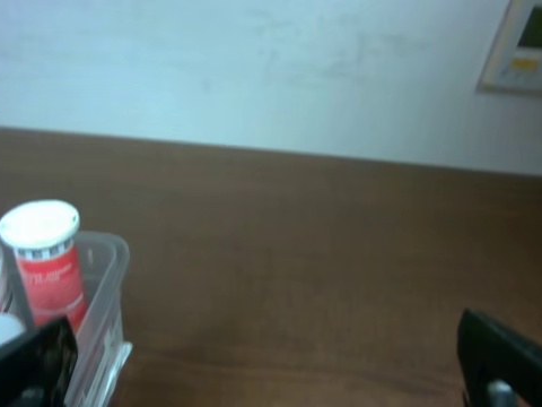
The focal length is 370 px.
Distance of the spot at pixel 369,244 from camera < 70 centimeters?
yes

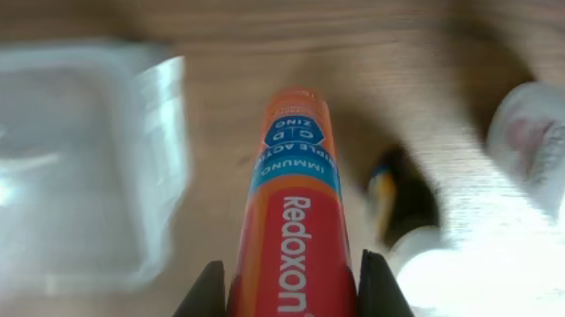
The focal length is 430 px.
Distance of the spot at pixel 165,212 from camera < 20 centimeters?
no

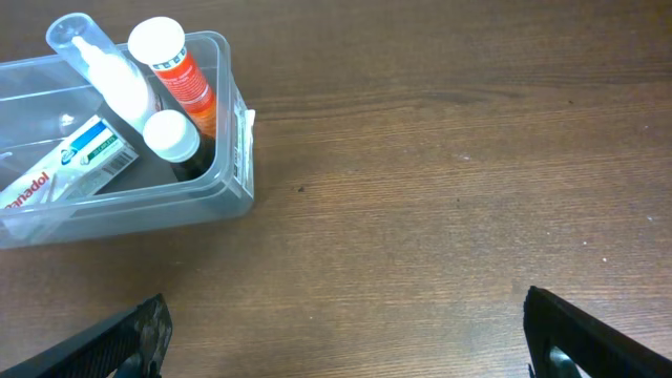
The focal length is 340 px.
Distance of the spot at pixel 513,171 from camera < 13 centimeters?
no

